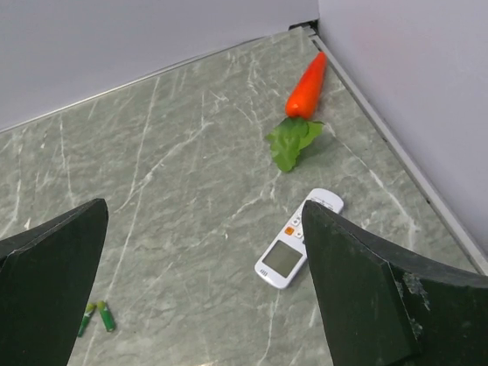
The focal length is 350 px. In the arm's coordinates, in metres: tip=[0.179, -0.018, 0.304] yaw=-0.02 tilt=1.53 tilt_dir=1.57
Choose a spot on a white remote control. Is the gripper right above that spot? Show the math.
White remote control: at (284, 256)
Where the gripper would land: (289, 340)
Gap right in the picture: about 0.007 m
Gap up in the picture: about 0.090 m
Picture right, in the arm's axes = (cos(yaw), sin(yaw)) = (cos(-0.02), sin(-0.02)) = (1.000, -0.020)
Picture up, in the arm's axes = (-sin(yaw), cos(yaw)) = (0.020, 1.000)
Move = gap right * picture right + gap up * picture up = 0.007 * (1.000, -0.020) + 0.090 * (0.020, 1.000) = (0.009, 0.090) m
New position = tip + move = (0.179, -0.018) + (0.009, 0.090) = (0.188, 0.072) m
Length of the move = sqrt(0.009^2 + 0.090^2) = 0.090 m
Lined up (within 0.02 m)? 0.090 >= 0.02, so no
